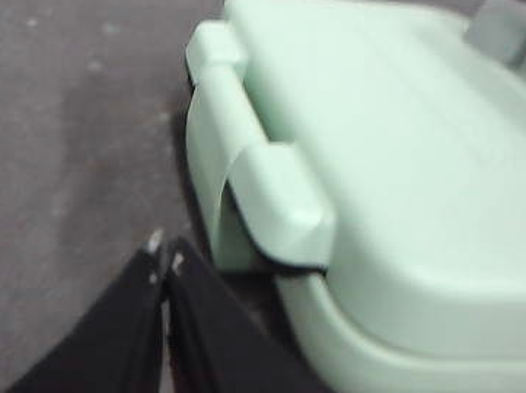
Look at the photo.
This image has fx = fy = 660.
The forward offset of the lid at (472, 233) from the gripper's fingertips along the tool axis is 9.5 centimetres.
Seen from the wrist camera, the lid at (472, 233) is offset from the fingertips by 10.6 centimetres to the right.
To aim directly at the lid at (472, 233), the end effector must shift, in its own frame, down.
